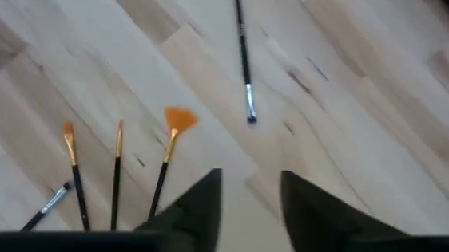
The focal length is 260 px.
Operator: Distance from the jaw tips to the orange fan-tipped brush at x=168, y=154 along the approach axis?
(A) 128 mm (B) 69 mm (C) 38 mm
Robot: A
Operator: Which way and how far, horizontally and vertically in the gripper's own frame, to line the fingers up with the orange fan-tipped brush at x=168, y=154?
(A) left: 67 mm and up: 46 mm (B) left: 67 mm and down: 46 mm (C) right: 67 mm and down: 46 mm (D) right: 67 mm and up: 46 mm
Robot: B
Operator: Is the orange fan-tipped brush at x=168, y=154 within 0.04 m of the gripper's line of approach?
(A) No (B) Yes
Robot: A
